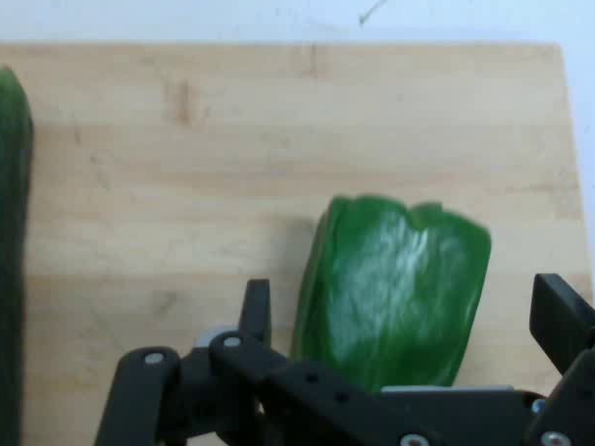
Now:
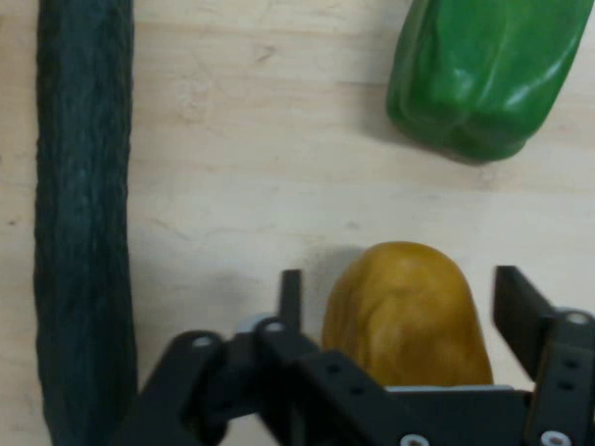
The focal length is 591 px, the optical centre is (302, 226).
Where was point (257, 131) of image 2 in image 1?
hidden
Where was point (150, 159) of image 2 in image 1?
[44, 431]
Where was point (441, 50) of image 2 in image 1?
[327, 342]
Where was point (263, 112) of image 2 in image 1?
hidden
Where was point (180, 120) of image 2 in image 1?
[76, 384]
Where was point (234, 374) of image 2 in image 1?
moved
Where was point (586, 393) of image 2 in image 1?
on the gripper
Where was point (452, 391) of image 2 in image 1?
on the gripper
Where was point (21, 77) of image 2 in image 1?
out of view
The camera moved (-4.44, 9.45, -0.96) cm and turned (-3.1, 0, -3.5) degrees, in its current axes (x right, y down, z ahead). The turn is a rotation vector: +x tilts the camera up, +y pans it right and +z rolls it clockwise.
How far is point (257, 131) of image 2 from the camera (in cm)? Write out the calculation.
Same point in image 1: hidden, so can't triangulate
Estimated depth ~ 26.5 cm
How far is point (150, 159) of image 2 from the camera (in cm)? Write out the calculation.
Same point in image 1: (44, 431)
Lens distortion: small
With the camera's turn undone = (44, 431) rotated by (3.1, 0, 3.5) degrees = (37, 380)
Shift in y = 380 - 159 = 221 px
Pixels from centre = 380 - 226 = 154 px
Depth = (focal length * move down - pixels from centre * move ahead) / shift = (591 * 9.45 - 154 * (-0.96)) / 221 = (5584.95 - (-147.84)) / 221 = 5732.79 / 221 = 25.9 cm
